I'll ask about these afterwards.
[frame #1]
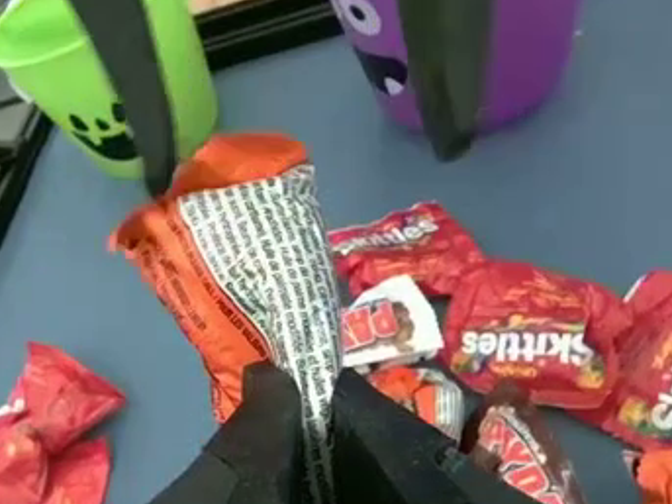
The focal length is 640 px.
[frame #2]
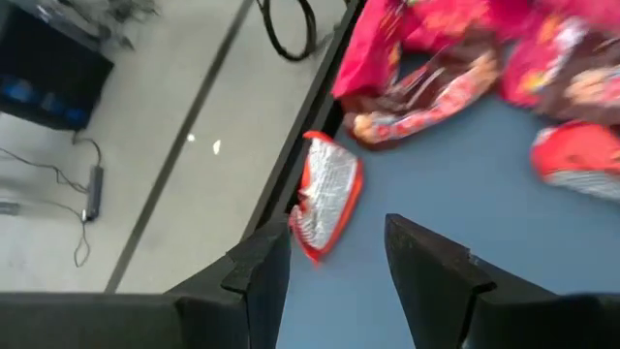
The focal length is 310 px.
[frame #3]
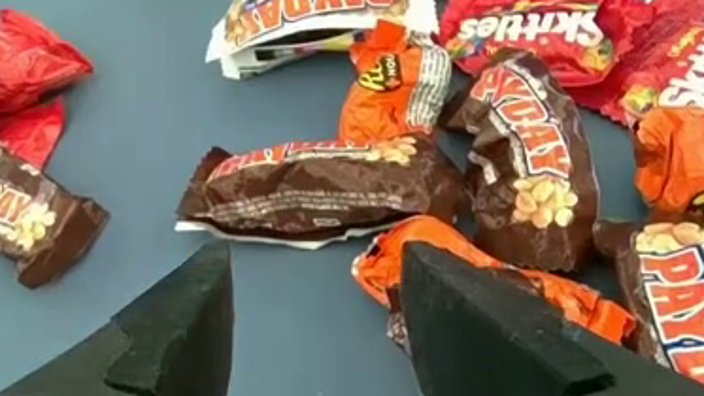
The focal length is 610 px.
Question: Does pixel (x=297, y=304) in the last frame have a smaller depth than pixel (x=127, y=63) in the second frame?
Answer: Yep.

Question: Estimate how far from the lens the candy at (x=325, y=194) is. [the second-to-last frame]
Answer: Around 163 mm.

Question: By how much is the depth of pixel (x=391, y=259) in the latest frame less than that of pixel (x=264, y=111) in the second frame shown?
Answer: 1129 mm.

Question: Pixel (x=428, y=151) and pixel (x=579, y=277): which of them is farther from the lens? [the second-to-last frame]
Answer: Pixel (x=428, y=151).

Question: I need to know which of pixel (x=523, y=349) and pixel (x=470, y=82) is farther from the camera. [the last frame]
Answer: Pixel (x=470, y=82).

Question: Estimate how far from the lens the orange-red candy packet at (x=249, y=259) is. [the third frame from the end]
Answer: Around 107 mm.

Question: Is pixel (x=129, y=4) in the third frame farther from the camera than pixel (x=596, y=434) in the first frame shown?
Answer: Yep.

